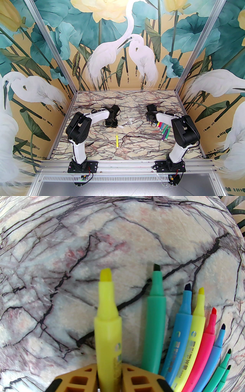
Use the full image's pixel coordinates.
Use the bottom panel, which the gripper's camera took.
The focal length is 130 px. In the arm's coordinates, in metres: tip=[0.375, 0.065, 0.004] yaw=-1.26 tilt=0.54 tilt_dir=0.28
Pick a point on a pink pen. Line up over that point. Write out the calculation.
Pink pen: at (207, 339)
Going straight down, the gripper lands at: (113, 358)
Offset right in the image ≈ 0.088 m
Offset up in the image ≈ 0.008 m
Image right, in the arm's axes = (cos(yaw), sin(yaw)) = (cos(-1.26), sin(-1.26)) = (0.306, -0.952)
Image up, in the arm's axes = (-sin(yaw), cos(yaw)) = (0.952, 0.306)
Move = offset right · image right + offset up · image up = 0.088 · (0.306, -0.952) + 0.008 · (0.952, 0.306) = (0.035, -0.081) m
New position = tip + move = (0.375, 0.065) + (0.035, -0.081) = (0.410, -0.016) m
Length of the move = √(0.035² + (-0.081)²) = 0.088 m
Lined up before the move (within 0.02 m)? 0.088 ≥ 0.02, so no
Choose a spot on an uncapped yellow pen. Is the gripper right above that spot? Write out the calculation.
Uncapped yellow pen: at (107, 318)
Going straight down, the gripper lands at: (113, 358)
Offset right in the image ≈ -0.004 m
Offset up in the image ≈ 0.035 m
Image right, in the arm's axes = (cos(yaw), sin(yaw)) = (cos(-1.26), sin(-1.26)) = (0.306, -0.952)
Image up, in the arm's axes = (-sin(yaw), cos(yaw)) = (0.952, 0.306)
Move = offset right · image right + offset up · image up = -0.004 · (0.306, -0.952) + 0.035 · (0.952, 0.306) = (0.032, 0.015) m
New position = tip + move = (0.375, 0.065) + (0.032, 0.015) = (0.407, 0.080) m
Length of the move = √(0.032² + 0.015²) = 0.035 m
Lined up (within 0.02 m)? 0.035 ≥ 0.02, so no
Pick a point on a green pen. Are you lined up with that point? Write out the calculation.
Green pen: at (155, 314)
Going straight down, the gripper lands at: (113, 358)
Offset right in the image ≈ 0.030 m
Offset up in the image ≈ 0.034 m
Image right, in the arm's axes = (cos(yaw), sin(yaw)) = (cos(-1.26), sin(-1.26)) = (0.306, -0.952)
Image up, in the arm's axes = (-sin(yaw), cos(yaw)) = (0.952, 0.306)
Move = offset right · image right + offset up · image up = 0.030 · (0.306, -0.952) + 0.034 · (0.952, 0.306) = (0.042, -0.018) m
New position = tip + move = (0.375, 0.065) + (0.042, -0.018) = (0.417, 0.047) m
Length of the move = √(0.042² + (-0.018)²) = 0.046 m
Lined up (within 0.02 m)? 0.046 ≥ 0.02, so no
